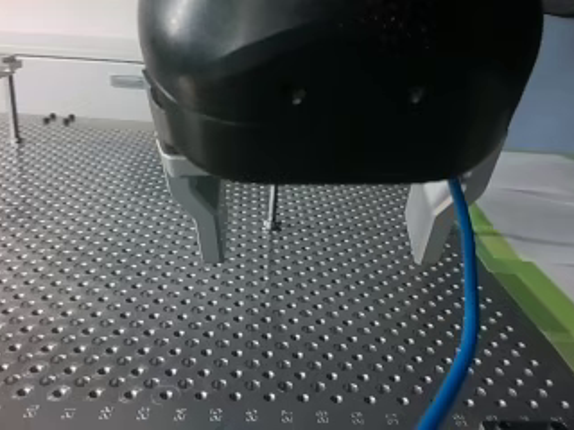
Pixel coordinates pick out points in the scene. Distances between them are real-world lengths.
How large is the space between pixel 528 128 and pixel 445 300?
0.756 meters

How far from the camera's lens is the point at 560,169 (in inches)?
33.83

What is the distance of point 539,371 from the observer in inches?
14.18

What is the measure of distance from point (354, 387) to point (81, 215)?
1.085 feet

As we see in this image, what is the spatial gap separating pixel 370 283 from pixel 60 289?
0.800 feet

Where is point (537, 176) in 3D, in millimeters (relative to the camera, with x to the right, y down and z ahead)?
(365, -56, 808)

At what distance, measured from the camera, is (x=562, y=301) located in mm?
451

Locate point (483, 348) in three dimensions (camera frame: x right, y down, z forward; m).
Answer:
(0.137, 0.093, 0.382)

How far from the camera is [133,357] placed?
33.9cm

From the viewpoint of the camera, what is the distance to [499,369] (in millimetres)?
360

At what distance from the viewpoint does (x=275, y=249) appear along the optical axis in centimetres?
49.6

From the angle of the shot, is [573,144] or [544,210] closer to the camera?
[544,210]

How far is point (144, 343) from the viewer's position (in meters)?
0.354

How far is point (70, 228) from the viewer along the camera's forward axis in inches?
19.91

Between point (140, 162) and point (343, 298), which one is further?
point (140, 162)

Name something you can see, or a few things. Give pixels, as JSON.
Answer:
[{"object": "cable", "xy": [470, 296]}]

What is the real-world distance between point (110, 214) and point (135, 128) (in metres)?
0.343

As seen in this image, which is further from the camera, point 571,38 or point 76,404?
point 571,38
